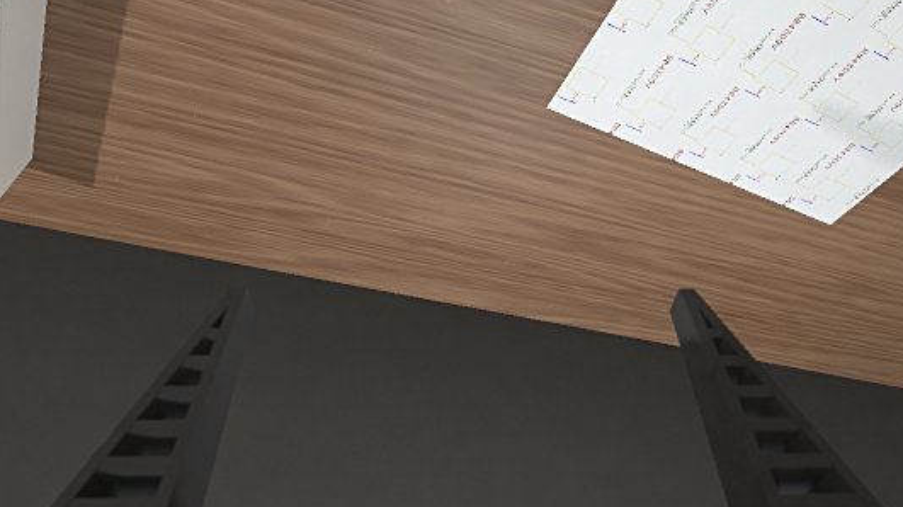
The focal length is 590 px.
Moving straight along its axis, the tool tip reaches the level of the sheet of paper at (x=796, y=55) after 29 centimeters.
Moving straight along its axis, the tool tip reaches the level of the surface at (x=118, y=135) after 28 centimeters.
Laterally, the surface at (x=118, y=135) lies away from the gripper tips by 25 centimeters to the left.
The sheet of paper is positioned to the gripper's right.
